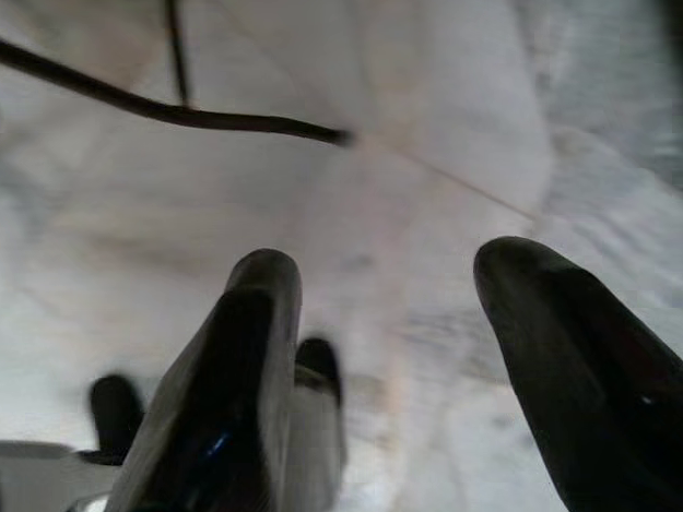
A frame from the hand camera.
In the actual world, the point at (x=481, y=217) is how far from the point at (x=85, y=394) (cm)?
about 62.6 cm
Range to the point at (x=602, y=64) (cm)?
about 76.6 cm
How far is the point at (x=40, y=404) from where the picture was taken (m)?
about 0.629 m
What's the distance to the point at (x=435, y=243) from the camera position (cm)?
about 64.8 cm
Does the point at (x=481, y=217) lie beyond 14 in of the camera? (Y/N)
Y
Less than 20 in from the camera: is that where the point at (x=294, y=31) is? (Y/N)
N
